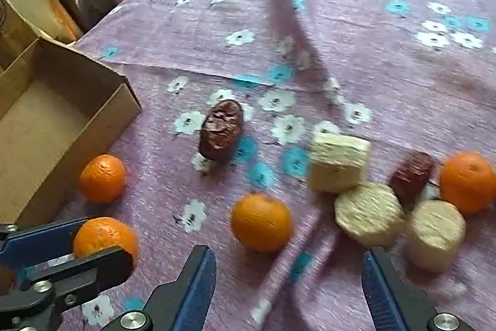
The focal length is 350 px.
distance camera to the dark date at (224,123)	22 centimeters
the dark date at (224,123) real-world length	4 centimeters
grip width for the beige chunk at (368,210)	3 centimeters
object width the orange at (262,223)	3 centimeters
